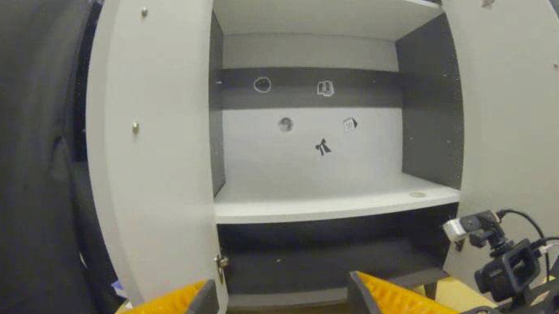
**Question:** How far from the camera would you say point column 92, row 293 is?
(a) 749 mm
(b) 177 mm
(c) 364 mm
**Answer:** (a) 749 mm

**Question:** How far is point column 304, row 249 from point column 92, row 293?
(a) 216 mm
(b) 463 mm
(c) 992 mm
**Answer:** (c) 992 mm

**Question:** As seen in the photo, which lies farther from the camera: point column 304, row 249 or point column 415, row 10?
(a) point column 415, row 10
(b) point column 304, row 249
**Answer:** (b) point column 304, row 249

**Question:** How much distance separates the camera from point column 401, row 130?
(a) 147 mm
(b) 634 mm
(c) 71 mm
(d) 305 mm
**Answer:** (b) 634 mm

